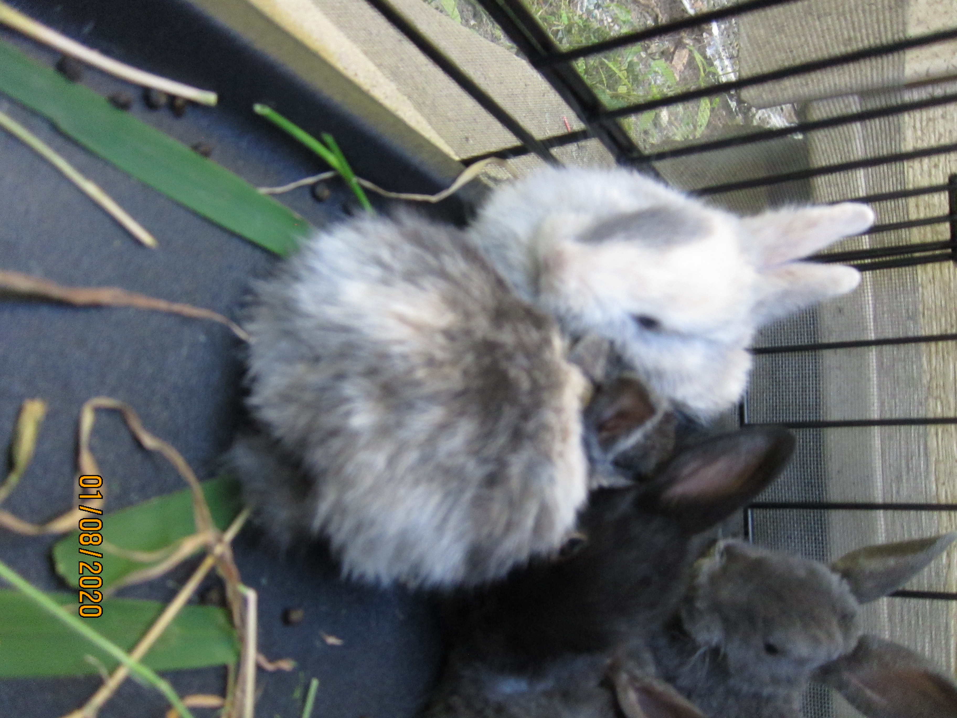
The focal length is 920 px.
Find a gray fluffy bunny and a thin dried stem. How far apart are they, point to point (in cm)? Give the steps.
Gray fluffy bunny: pixel (411, 410), depth ≈ 24.5 cm
Thin dried stem: pixel (400, 195), depth ≈ 34.2 cm
Offset in the image plane ≈ 7.5 cm
Depth offset = 34.2 − 24.5 = 9.7 cm
Total distance = √(offset in the image plane² + depth offset²) = √(7.5² + 9.7²) = 12.3 cm
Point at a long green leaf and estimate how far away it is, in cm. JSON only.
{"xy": [147, 528], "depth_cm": 27.2}
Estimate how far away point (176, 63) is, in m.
0.29
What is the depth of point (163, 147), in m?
0.28
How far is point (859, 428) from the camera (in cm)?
50.4
